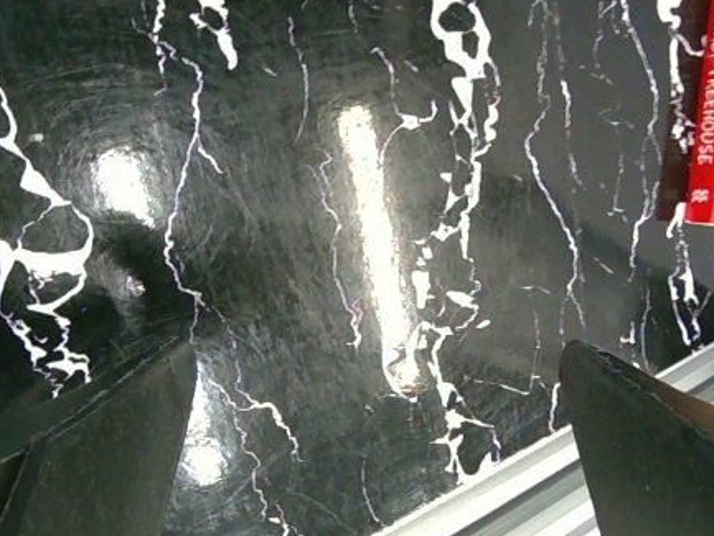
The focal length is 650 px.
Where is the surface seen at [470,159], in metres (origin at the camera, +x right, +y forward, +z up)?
(0.044, 0.245, 0.042)

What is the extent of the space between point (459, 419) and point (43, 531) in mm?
194

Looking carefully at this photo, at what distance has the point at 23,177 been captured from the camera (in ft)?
0.57

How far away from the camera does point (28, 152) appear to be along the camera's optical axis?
173 millimetres

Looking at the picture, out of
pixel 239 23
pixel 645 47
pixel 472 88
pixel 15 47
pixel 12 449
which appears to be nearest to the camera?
pixel 12 449

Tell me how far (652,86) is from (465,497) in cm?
20.4

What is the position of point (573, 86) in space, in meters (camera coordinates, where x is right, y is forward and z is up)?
(0.091, 0.267, 0.077)

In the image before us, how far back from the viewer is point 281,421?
0.716ft

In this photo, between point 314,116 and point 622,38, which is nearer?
point 314,116

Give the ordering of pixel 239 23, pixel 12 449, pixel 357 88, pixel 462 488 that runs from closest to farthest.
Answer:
pixel 12 449
pixel 239 23
pixel 357 88
pixel 462 488

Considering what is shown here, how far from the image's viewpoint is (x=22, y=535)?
0.08 m

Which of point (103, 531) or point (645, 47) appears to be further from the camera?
point (645, 47)

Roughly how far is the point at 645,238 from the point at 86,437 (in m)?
0.28

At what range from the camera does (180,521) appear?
0.671ft

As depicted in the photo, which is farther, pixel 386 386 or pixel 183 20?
pixel 386 386

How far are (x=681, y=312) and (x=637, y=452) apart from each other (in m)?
0.25

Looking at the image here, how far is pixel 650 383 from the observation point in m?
0.11

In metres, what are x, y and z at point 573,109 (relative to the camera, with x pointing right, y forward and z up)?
(0.092, 0.269, 0.067)

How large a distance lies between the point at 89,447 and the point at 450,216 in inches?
6.74

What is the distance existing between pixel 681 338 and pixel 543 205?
0.13 m

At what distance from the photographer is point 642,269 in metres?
0.30

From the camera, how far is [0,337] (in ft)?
0.57

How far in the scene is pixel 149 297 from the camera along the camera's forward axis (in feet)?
0.63
